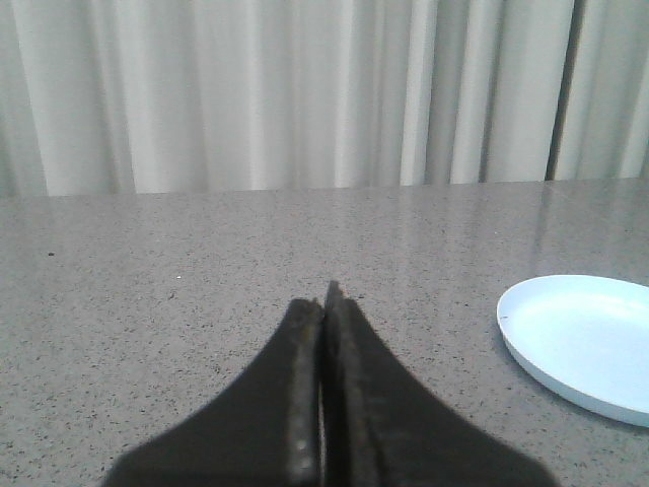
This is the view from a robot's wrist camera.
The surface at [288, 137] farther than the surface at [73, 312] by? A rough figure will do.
306 mm
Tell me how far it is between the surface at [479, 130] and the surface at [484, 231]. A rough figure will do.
233 mm
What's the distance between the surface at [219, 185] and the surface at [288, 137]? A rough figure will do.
131 mm
